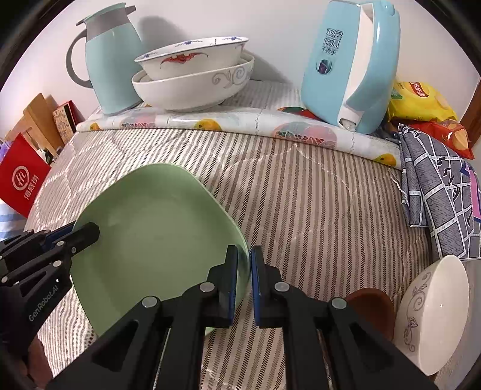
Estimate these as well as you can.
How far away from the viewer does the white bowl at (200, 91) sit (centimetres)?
About 19.2 cm
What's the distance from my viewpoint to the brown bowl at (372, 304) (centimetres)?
About 10.8 cm
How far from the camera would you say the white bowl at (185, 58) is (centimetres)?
About 16.2 cm
